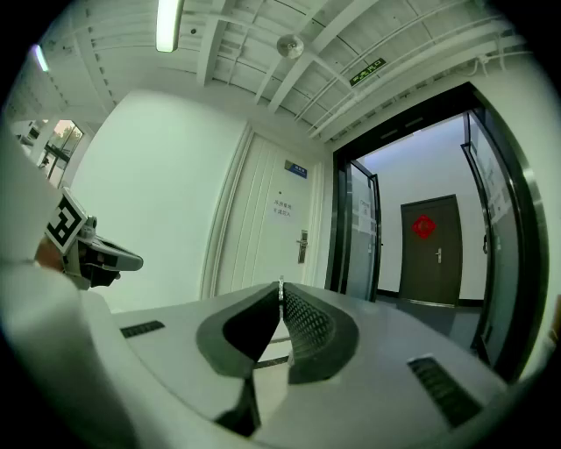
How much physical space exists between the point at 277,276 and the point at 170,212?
38.78 inches

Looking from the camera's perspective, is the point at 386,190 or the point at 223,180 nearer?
the point at 223,180

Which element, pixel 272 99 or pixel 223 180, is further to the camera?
pixel 272 99

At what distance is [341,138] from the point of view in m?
1.629

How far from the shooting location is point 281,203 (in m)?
1.239

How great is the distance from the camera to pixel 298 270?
1.242 m

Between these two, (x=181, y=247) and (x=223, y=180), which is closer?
(x=181, y=247)

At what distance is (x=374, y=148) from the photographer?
4.490 feet

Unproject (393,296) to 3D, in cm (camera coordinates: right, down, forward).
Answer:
(258.3, 177.1, 231.0)

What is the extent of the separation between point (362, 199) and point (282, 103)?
1.599 m

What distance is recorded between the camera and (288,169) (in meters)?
1.329

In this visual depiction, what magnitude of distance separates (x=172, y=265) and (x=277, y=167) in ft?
3.969

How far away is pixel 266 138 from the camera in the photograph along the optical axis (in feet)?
4.063

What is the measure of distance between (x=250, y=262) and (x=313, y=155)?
1.394 meters

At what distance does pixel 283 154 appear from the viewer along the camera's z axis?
1.324m

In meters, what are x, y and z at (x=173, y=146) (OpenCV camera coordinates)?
(-0.839, -0.582, 0.774)

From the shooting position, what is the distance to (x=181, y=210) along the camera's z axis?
792mm
